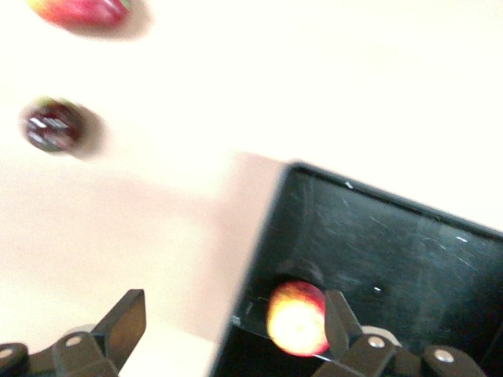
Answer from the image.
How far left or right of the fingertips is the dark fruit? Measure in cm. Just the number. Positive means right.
-20.8
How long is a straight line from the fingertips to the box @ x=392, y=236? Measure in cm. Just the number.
25.6
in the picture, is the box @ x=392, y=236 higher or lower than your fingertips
higher
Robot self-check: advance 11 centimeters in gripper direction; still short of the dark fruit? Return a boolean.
true
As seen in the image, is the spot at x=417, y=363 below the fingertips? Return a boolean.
true
